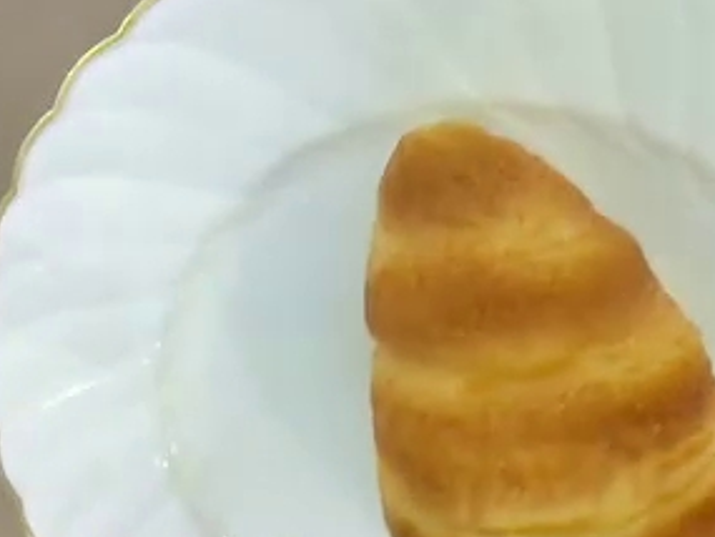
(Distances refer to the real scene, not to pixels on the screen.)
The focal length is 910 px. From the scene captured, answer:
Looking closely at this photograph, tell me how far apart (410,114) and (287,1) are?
0.029 meters

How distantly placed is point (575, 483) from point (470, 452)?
1.8cm

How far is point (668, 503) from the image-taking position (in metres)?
0.142

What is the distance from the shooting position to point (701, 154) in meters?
0.151

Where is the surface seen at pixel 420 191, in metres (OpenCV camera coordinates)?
(0.010, -0.012, 0.145)

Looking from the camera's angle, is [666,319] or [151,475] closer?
[666,319]

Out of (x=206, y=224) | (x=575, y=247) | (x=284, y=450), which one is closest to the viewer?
(x=575, y=247)

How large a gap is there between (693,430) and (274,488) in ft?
0.311

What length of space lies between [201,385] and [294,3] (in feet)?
0.270

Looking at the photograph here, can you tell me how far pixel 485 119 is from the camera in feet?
0.513

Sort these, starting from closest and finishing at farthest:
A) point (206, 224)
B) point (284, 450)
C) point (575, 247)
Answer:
1. point (575, 247)
2. point (206, 224)
3. point (284, 450)

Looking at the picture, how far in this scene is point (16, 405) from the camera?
0.192 m

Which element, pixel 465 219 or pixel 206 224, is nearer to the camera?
pixel 465 219

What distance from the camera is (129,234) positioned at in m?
0.175

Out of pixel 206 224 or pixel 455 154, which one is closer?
pixel 455 154

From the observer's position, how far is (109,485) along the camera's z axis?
0.657 ft

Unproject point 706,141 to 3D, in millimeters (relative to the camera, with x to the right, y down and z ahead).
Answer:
(61, -23, 150)

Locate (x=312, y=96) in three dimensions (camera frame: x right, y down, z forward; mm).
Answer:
(-9, -30, 160)

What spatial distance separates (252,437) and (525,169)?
88 mm

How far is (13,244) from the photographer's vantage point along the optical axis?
0.578 feet

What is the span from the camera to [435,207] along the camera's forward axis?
144 mm

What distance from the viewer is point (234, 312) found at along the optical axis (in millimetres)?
182

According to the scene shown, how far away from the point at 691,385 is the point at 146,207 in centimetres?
10.6
